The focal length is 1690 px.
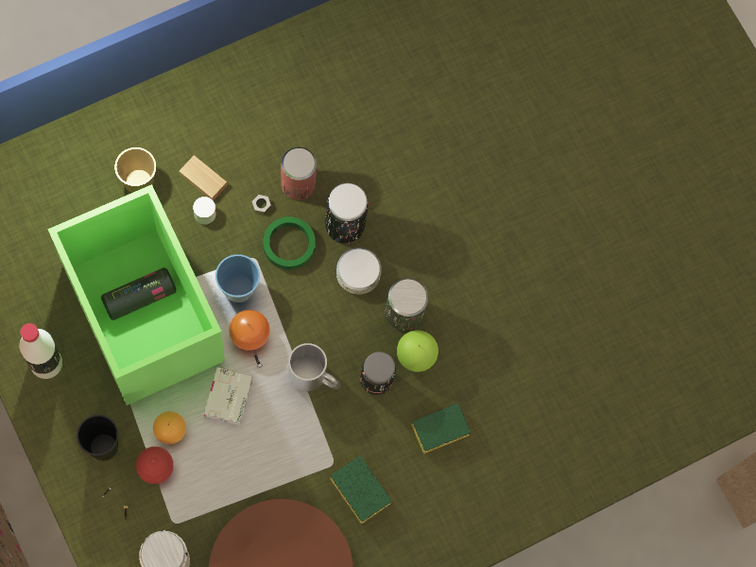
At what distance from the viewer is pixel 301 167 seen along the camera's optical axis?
315.6 centimetres

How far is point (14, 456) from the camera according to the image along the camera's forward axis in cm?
402.9

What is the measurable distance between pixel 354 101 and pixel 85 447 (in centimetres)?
86.3

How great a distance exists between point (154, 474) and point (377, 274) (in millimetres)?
562

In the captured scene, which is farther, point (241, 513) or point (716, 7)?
point (716, 7)

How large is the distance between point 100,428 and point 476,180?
2.852 feet

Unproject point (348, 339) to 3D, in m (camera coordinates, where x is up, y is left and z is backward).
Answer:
(-0.106, 0.056, -3.194)

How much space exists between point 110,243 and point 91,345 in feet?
0.639

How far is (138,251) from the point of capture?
321.4cm

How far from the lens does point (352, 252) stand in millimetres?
3206

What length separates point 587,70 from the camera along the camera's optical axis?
11.089 feet

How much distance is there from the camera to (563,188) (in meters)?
3.306

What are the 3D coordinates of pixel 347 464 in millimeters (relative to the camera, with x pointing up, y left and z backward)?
(-332, 56, -3095)

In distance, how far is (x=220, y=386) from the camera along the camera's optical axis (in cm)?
312.7

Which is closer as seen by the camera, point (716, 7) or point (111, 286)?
point (111, 286)

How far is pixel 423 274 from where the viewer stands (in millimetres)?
3239
